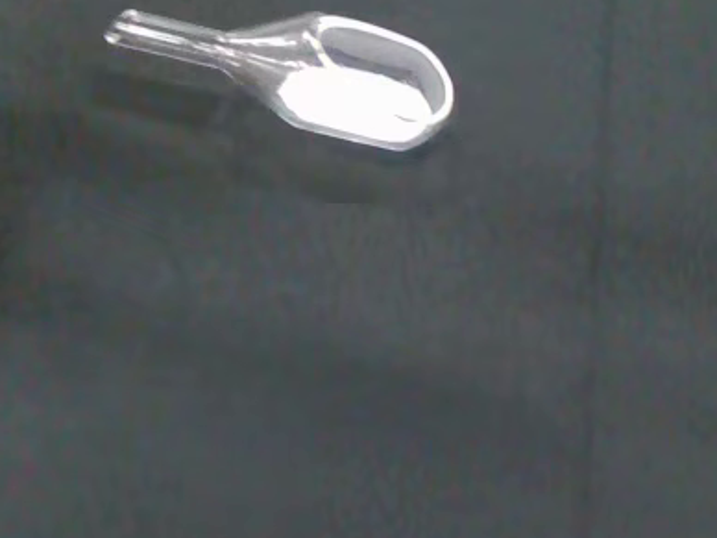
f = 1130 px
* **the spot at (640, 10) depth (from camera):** 0.40 m
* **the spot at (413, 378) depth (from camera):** 0.31 m
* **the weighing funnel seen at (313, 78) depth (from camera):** 0.36 m
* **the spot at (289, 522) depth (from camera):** 0.29 m
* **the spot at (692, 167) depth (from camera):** 0.37 m
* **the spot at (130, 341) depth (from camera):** 0.31 m
